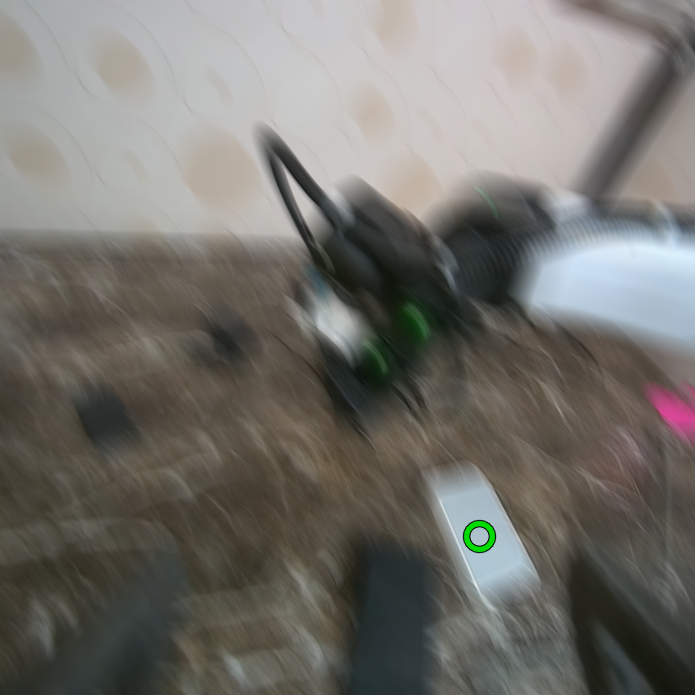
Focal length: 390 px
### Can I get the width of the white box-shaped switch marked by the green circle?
A grasp on the white box-shaped switch marked by the green circle requires a jaw opening of about 7.4 centimeters.

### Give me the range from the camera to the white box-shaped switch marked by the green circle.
The depth of the white box-shaped switch marked by the green circle is 38.2 centimeters.

